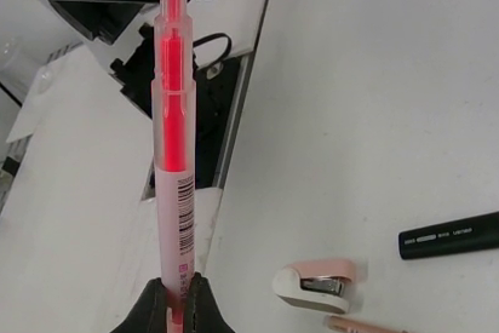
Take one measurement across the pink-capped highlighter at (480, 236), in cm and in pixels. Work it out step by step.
Actual size ≈ 2.4 cm
Edge pixels: (477, 216), (482, 248)
Size in the image = √((482 - 477)² + (248 - 216)²) = 32 px
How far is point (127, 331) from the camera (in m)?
0.10
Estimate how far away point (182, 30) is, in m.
0.10
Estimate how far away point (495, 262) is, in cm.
33.9
